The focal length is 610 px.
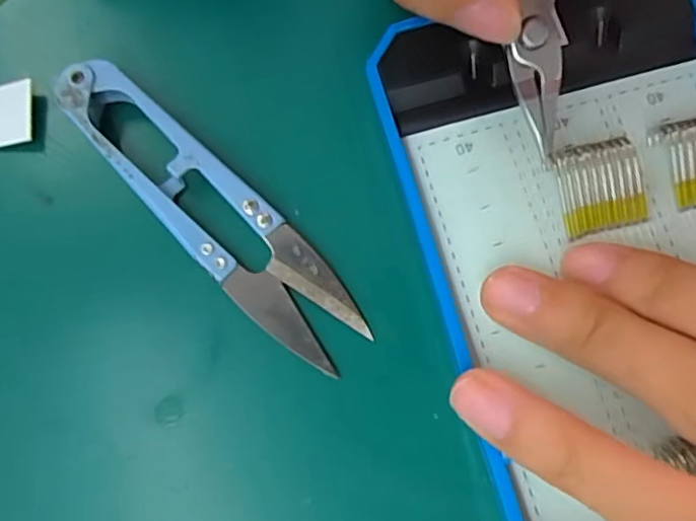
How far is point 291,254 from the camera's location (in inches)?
5.87

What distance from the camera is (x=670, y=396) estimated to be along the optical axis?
0.116 meters

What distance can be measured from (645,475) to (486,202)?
0.230 ft

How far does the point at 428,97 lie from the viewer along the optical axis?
0.507ft

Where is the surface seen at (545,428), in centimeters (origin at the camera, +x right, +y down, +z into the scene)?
(3.7, 3.2, 11.5)

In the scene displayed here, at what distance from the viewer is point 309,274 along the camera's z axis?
148 mm

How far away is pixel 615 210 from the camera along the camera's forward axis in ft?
0.474

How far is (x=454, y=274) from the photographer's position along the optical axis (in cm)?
14.6

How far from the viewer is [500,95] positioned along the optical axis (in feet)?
0.511

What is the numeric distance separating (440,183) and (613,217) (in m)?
0.042

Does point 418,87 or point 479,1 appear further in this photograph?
point 418,87

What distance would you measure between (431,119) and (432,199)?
22 mm

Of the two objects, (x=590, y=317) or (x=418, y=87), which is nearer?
(x=590, y=317)

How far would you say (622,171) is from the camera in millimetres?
145

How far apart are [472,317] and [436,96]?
0.187ft

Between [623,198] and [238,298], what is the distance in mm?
96

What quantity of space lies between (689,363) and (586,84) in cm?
7.7

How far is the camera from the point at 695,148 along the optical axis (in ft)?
0.476

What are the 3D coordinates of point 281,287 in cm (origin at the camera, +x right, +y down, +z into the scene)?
(-1.6, 0.7, 14.9)

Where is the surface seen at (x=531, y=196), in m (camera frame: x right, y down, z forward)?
(0.045, -0.016, 0.150)

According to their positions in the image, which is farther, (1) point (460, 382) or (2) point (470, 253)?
(2) point (470, 253)
